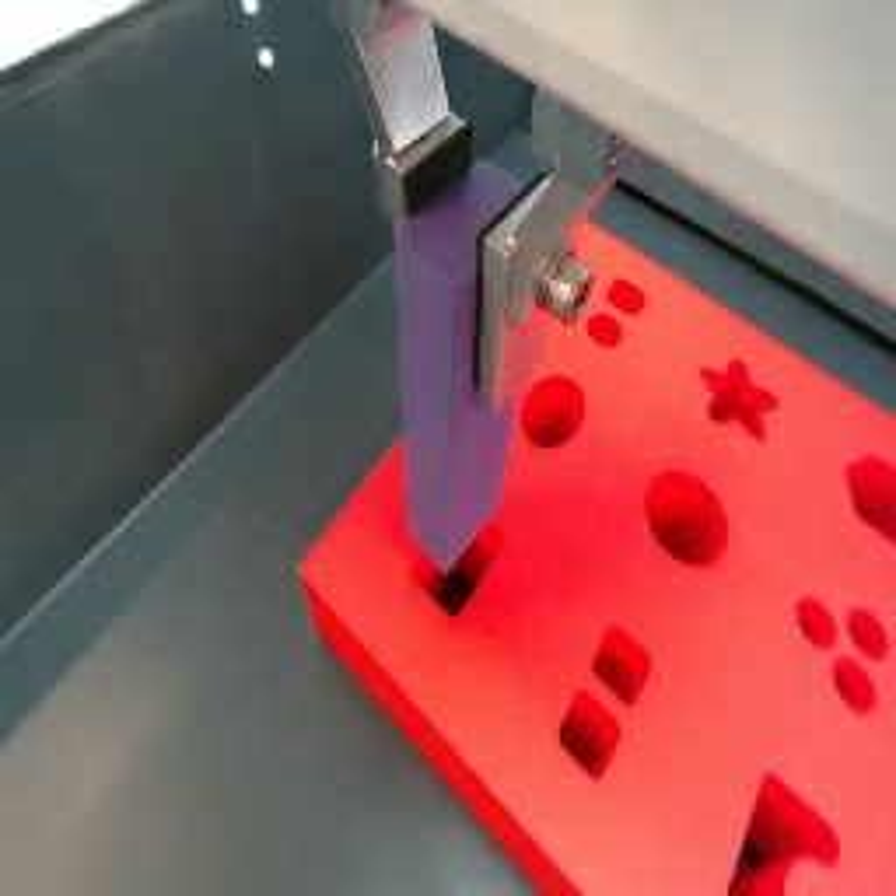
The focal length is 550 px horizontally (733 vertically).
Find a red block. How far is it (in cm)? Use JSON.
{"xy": [663, 663], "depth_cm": 20.9}
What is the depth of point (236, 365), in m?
0.31
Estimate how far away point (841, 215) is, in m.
0.06
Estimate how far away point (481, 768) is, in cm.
19.1
